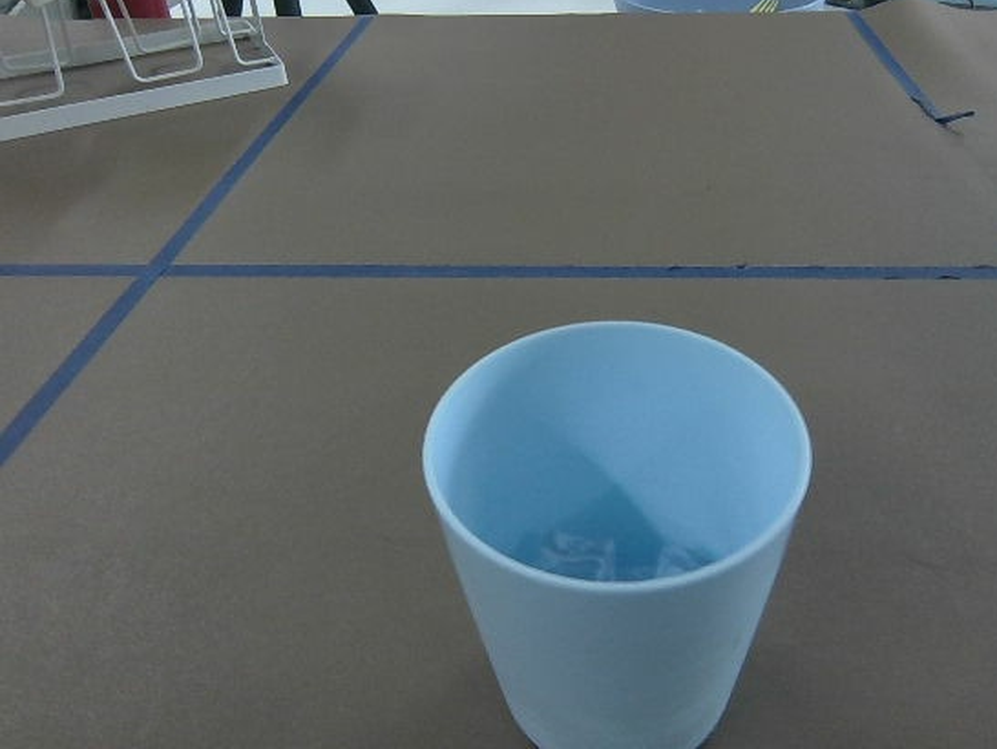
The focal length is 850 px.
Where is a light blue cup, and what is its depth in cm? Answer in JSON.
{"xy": [618, 466], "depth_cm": 21.5}
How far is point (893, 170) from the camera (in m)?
0.46
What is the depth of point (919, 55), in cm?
60.6
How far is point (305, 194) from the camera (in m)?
0.45
